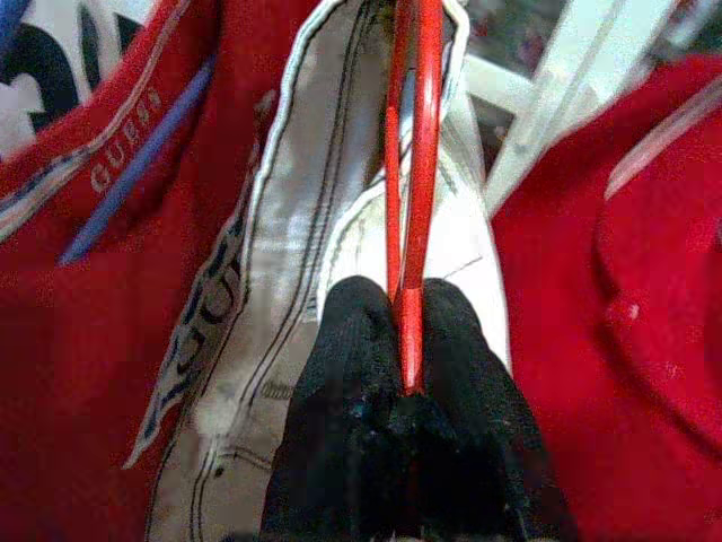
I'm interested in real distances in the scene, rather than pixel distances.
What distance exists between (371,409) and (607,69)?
2.489 feet

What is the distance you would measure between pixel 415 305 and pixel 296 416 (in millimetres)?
28

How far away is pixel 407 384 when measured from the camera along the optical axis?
0.231 feet

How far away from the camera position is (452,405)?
63mm

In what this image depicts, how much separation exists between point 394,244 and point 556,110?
747mm

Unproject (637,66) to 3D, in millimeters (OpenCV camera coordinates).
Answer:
(395, -289, 641)

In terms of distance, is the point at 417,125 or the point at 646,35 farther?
the point at 646,35

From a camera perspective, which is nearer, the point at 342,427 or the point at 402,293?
the point at 342,427

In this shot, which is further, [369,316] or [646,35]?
[646,35]

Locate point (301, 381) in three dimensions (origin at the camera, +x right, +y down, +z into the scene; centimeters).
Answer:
(-0.9, 1.7, 6.9)

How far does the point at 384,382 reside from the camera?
0.065 m

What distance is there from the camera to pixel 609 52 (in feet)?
2.100

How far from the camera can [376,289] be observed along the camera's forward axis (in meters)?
0.086

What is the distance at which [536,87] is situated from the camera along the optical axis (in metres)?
0.725

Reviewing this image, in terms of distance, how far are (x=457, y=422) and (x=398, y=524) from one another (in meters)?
0.015

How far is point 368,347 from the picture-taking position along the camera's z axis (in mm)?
70

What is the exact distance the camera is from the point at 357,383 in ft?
0.209

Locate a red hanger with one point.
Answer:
[412, 169]
